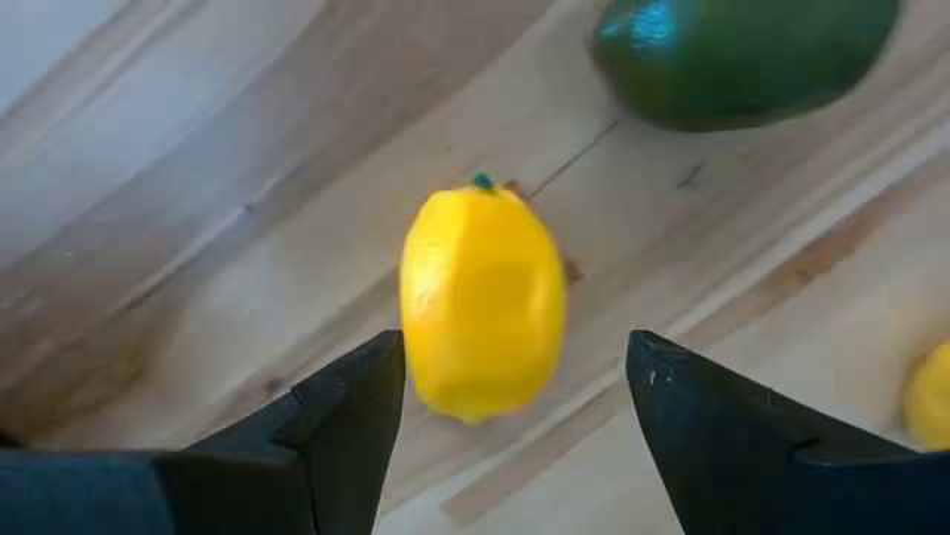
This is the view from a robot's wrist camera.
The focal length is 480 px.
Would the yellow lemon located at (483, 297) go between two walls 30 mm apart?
nope

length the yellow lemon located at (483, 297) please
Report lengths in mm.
69

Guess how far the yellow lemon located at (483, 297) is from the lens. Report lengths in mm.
121

